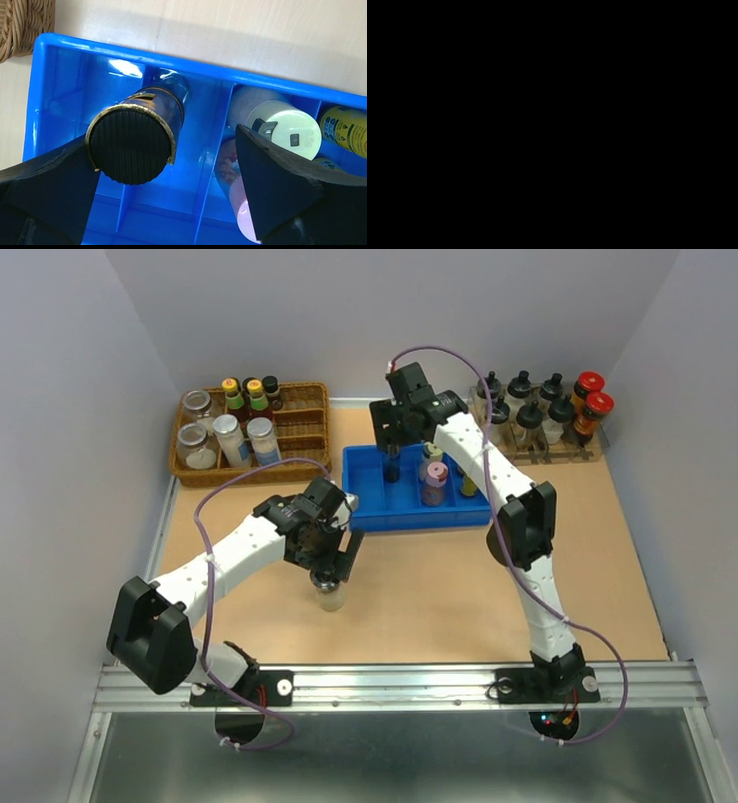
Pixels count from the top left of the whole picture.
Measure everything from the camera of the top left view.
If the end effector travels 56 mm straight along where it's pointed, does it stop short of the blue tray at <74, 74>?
Yes
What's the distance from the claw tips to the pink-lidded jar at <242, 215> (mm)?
94
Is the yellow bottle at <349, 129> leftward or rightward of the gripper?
right
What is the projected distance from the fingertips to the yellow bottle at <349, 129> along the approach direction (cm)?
3.8
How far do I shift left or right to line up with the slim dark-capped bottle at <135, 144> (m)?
left by 0.014
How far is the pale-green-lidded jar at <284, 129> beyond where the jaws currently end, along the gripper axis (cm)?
1.2
